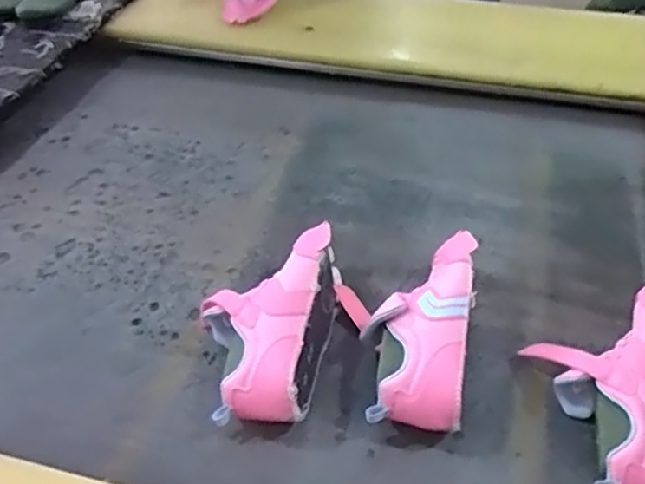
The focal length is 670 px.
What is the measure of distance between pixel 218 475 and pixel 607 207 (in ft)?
1.918

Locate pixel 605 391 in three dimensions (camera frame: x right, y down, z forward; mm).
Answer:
(252, 133, 598)

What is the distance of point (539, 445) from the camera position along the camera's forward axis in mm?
612

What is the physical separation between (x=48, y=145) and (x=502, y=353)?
695mm

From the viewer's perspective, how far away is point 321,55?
1.115 m

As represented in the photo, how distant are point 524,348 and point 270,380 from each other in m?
0.261

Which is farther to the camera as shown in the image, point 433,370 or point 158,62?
point 158,62

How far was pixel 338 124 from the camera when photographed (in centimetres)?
101.1

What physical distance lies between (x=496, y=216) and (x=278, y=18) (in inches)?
21.50

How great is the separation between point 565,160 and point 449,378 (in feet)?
1.569

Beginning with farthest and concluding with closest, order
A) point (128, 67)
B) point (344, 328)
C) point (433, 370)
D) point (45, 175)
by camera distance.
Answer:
point (128, 67), point (45, 175), point (344, 328), point (433, 370)

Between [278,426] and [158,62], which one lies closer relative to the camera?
[278,426]

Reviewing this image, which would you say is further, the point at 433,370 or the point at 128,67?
the point at 128,67

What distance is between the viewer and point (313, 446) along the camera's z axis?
2.033 ft

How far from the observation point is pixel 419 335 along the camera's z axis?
0.623 metres

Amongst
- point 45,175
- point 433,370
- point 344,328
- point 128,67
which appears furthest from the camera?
point 128,67

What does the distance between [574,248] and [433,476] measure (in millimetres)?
351

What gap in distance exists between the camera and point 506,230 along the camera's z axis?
2.707ft

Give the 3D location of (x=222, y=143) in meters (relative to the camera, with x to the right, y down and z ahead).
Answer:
(-0.145, -0.143, 0.972)

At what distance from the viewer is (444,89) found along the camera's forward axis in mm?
1089

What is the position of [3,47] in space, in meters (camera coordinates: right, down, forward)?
(-0.507, -0.309, 1.063)

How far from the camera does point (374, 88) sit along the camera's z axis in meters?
1.113

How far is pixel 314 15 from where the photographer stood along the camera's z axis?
3.773ft
